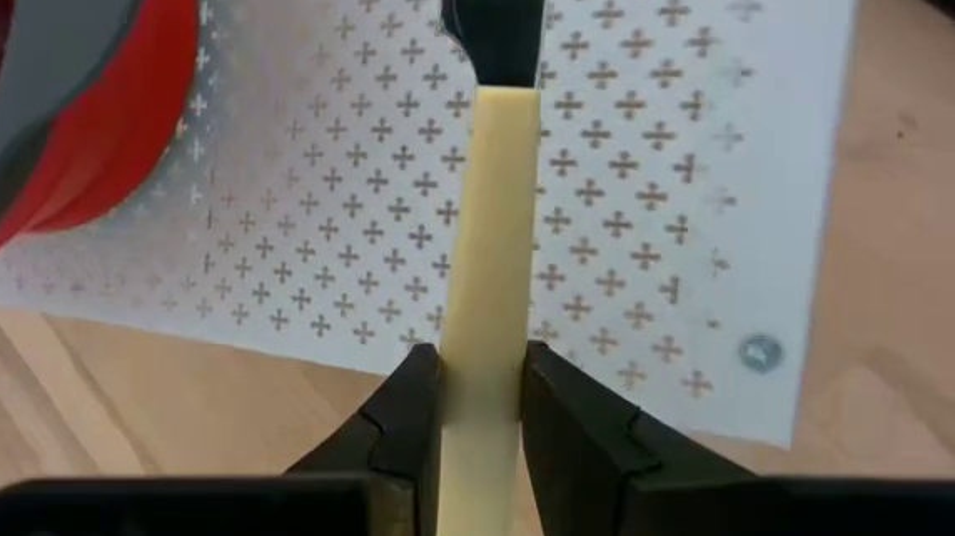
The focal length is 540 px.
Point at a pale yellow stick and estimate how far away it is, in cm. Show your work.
Pixel: (485, 329)
Edge pixels: (444, 326), (526, 333)
Apparent span = √((526 - 444)² + (333 - 326)²) = 82 px
Actual span ≈ 1.5 cm
Distance = focal length · actual span / apparent span = 540 · 1.5 / 82 = 9.9 cm
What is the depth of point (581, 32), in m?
0.149
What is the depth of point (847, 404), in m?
0.242
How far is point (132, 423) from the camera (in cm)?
39.4
